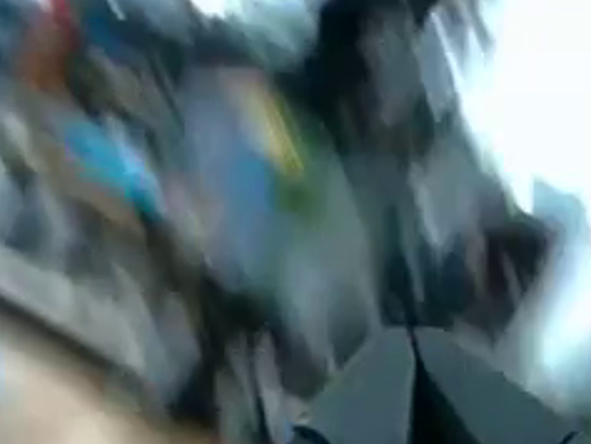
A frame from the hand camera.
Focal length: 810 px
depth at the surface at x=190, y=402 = 30.9 inches.
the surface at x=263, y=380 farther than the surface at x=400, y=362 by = 27.4 inches.
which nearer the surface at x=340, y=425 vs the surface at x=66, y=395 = The surface at x=340, y=425.
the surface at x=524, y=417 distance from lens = 2.9 inches.
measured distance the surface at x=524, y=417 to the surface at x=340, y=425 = 0.7 inches.
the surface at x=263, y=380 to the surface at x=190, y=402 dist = 2.8 inches.
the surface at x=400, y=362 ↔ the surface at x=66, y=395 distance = 27.6 inches.
